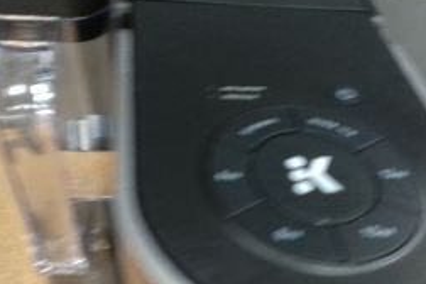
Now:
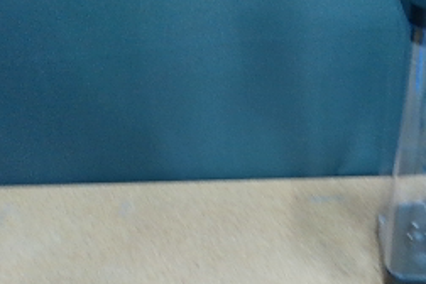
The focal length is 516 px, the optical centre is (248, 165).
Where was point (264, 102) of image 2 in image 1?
out of view
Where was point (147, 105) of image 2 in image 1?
out of view
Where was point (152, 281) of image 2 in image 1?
out of view
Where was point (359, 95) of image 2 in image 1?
hidden
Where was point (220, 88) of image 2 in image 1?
out of view
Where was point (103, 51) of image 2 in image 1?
out of view
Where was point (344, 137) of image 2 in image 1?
hidden
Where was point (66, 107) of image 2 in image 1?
out of view
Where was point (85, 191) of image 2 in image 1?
out of view
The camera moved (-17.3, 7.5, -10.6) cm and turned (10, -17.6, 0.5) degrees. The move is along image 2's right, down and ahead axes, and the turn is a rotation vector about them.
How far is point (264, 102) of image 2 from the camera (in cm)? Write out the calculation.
Match in image 1: out of view, so can't triangulate
Estimated depth ~ 66.5 cm
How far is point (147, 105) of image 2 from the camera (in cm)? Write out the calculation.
Match in image 1: out of view, so can't triangulate
Estimated depth ~ 67.9 cm
